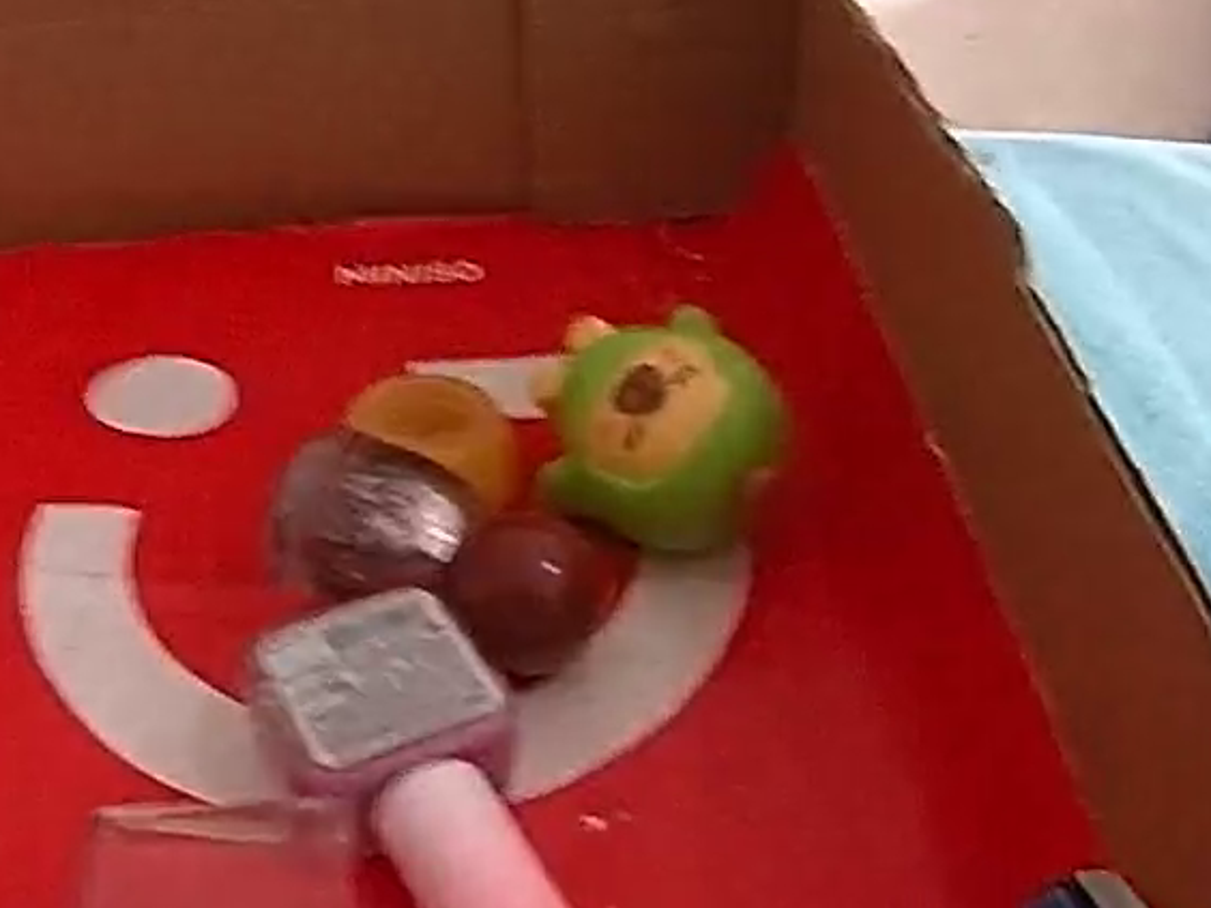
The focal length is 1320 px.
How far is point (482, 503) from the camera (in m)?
0.224
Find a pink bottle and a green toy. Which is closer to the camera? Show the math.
Pink bottle: at (376, 700), depth ≈ 18.9 cm
Green toy: at (675, 428), depth ≈ 22.5 cm
Depths: 18.9 < 22.5
Closer: pink bottle
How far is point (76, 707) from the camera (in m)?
0.216
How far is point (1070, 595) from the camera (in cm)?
16.3
